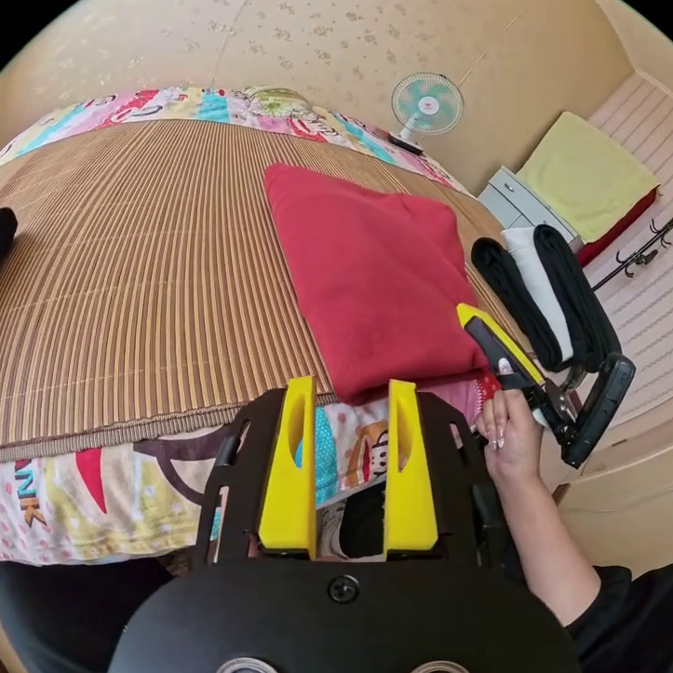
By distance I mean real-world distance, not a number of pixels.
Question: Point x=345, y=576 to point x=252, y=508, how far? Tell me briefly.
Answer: Straight-line distance, point x=345, y=576 to point x=252, y=508: 3.4 cm.

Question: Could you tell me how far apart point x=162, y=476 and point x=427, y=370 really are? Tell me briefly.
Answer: Straight-line distance, point x=162, y=476 to point x=427, y=370: 25.7 cm.

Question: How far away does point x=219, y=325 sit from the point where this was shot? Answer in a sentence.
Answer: Point x=219, y=325 sits 23.5 cm from the camera.

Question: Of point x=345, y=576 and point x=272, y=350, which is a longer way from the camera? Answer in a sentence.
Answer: Of the two, point x=345, y=576 and point x=272, y=350, the farther is point x=272, y=350.

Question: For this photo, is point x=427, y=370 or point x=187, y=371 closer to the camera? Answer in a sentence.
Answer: Out of point x=427, y=370 and point x=187, y=371, closest to the camera is point x=187, y=371.

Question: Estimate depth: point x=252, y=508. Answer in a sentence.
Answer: The depth of point x=252, y=508 is 6.1 cm.

